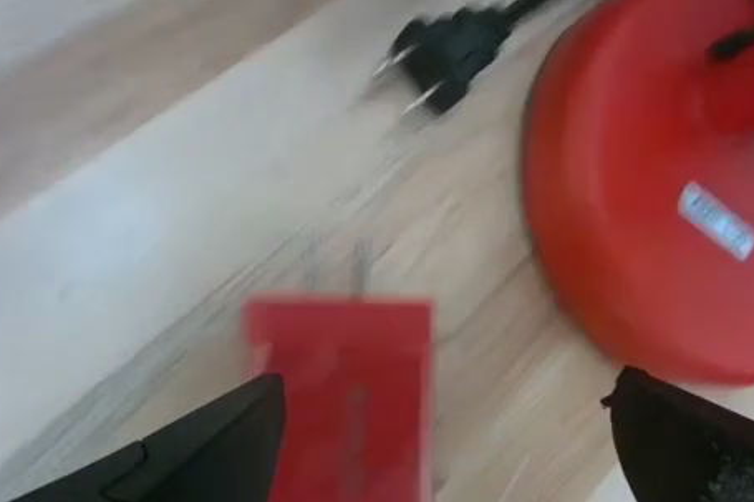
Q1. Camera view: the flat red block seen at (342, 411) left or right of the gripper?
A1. Left

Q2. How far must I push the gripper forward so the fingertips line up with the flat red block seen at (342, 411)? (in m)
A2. About 0.029 m

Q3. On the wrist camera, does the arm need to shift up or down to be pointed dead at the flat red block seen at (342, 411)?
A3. Down

